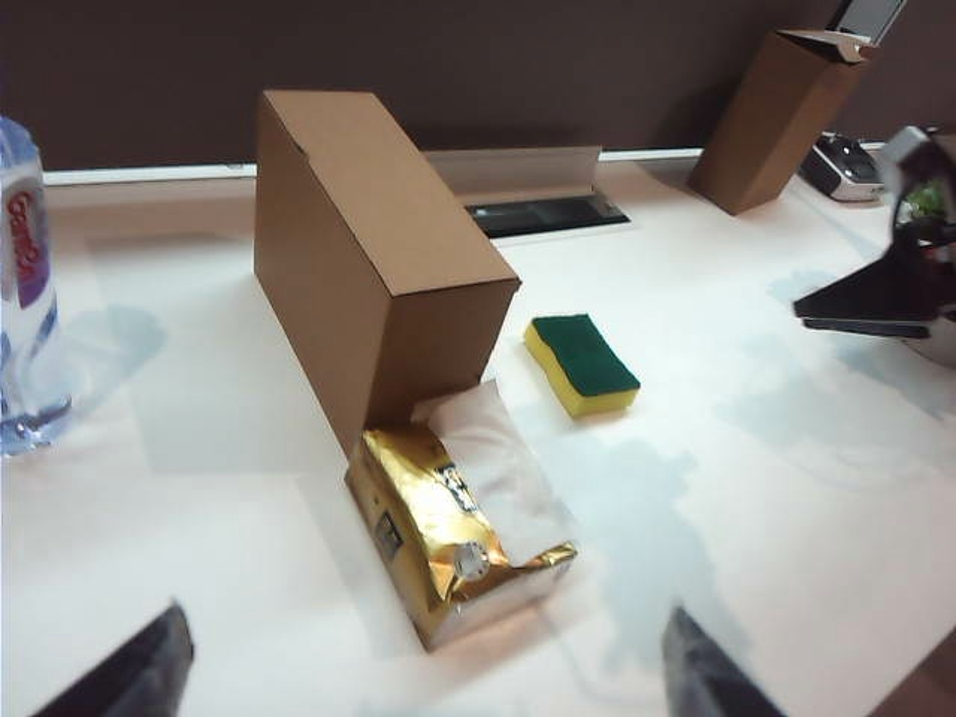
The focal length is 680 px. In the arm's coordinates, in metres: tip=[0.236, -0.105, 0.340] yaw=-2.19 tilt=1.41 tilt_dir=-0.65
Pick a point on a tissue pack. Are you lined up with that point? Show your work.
Tissue pack: pixel (450, 531)
Spot straight below the gripper: below the image
Offset right in the image ≈ 0.037 m
Offset up in the image ≈ 0.208 m
Image right, in the arm's axes = (cos(yaw), sin(yaw)) = (cos(-2.19), sin(-2.19)) = (-0.580, -0.814)
Image up, in the arm's axes = (-sin(yaw), cos(yaw)) = (0.814, -0.580)
Move = offset right * image right + offset up * image up = 0.037 * (-0.580, -0.814) + 0.208 * (0.814, -0.580) = (0.148, -0.151) m
Target = tip + move = (0.236, -0.105) + (0.148, -0.151) = (0.384, -0.256) m
Length of the move = sqrt(0.148^2 + (-0.151)^2) = 0.211 m
Lined up (within 0.02 m)? 0.211 >= 0.02, so no
